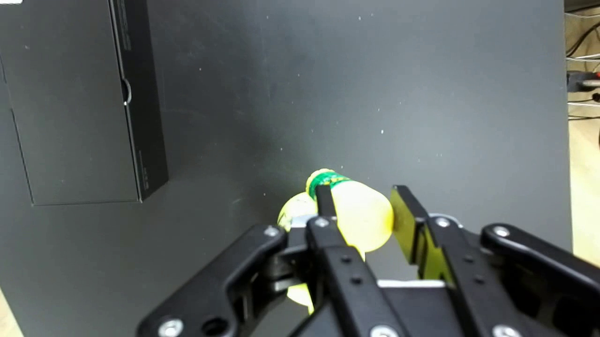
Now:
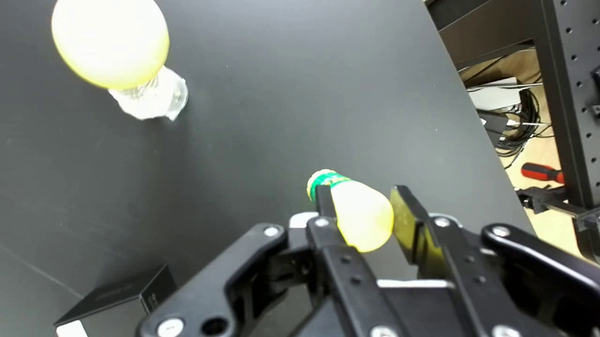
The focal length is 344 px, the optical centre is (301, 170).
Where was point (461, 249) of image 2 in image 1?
on the gripper
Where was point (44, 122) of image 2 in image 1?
out of view
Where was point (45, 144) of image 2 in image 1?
out of view
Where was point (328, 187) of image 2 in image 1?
moved
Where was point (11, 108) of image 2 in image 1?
out of view
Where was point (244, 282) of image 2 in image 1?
on the gripper
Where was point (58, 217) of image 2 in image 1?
out of view
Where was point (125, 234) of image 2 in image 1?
out of view
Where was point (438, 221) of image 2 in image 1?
on the gripper
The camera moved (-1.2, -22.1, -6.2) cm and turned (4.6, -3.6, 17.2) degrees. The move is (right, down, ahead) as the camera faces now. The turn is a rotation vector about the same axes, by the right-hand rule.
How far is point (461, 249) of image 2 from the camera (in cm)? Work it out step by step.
Same point in image 1: it moves with the camera, so can't triangulate
Depth ≈ 10.3 cm
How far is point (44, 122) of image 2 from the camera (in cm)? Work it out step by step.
Same point in image 1: out of view, so can't triangulate
Depth ≈ 39.1 cm
